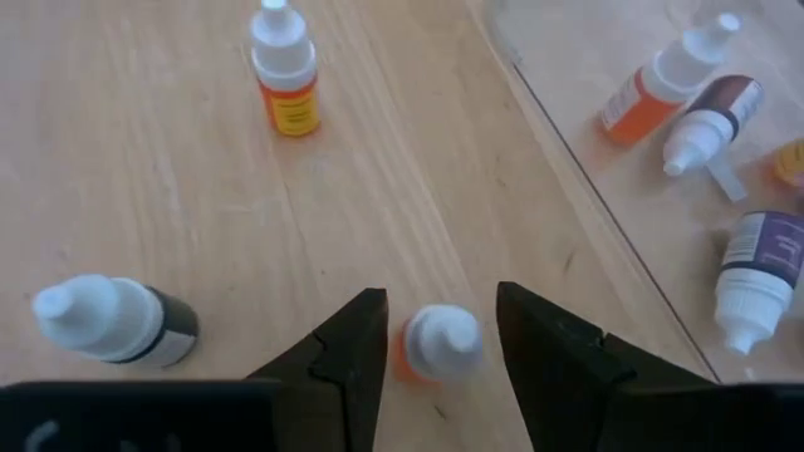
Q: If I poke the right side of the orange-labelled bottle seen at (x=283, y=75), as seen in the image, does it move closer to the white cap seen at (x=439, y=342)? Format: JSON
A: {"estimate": "no"}
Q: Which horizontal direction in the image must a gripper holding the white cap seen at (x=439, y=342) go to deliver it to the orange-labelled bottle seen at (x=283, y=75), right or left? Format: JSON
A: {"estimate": "left"}
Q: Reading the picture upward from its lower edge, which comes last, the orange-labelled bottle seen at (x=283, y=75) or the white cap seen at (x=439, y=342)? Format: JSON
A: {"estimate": "the orange-labelled bottle"}
